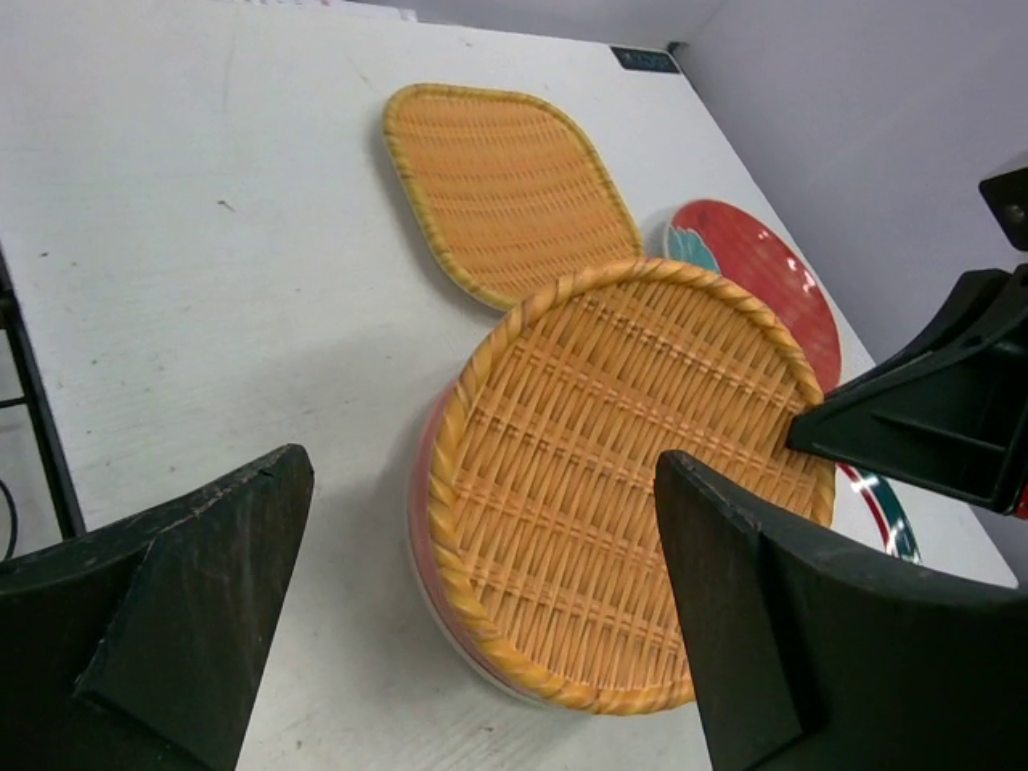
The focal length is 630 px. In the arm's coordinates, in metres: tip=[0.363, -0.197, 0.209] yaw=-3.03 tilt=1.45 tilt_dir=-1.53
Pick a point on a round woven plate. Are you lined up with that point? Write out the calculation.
Round woven plate: pixel (627, 362)
Going straight down, the gripper lands at: (288, 613)
Offset right in the image ~ 0.082 m
Offset up in the image ~ 0.075 m
Image right, in the arm's axes = (cos(yaw), sin(yaw)) = (cos(-3.03), sin(-3.03)) = (-0.994, -0.111)
Image up, in the arm's axes = (-sin(yaw), cos(yaw)) = (0.111, -0.994)
Move = offset right * image right + offset up * image up = 0.082 * (-0.994, -0.111) + 0.075 * (0.111, -0.994) = (-0.073, -0.084) m
Target = tip + move = (0.363, -0.197) + (-0.073, -0.084) = (0.290, -0.281) m
Distance to move = sqrt((-0.073)**2 + (-0.084)**2) = 0.111 m
Lined up (within 0.02 m)? 0.111 >= 0.02, so no
